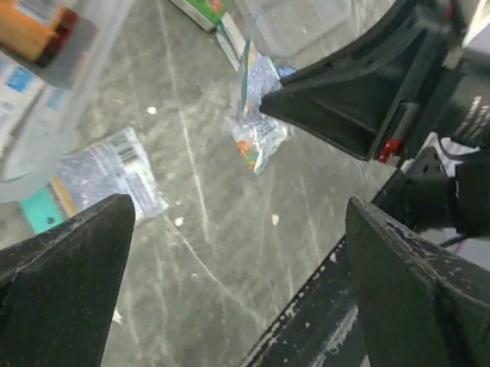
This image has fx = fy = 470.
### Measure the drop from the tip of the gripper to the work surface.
The drop is 22.8 centimeters.

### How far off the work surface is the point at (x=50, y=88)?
It's 2.1 centimeters up.

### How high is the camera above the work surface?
The camera is at 34.3 centimeters.

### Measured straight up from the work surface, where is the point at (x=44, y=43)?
It's 4.0 centimeters up.

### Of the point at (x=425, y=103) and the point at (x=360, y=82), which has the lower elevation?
It's the point at (x=360, y=82).

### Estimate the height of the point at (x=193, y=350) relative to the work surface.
It's 0.0 centimeters up.

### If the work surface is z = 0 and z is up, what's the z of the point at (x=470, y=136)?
Its height is 21.2 centimeters.

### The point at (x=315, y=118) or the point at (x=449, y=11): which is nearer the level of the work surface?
The point at (x=315, y=118) is lower.

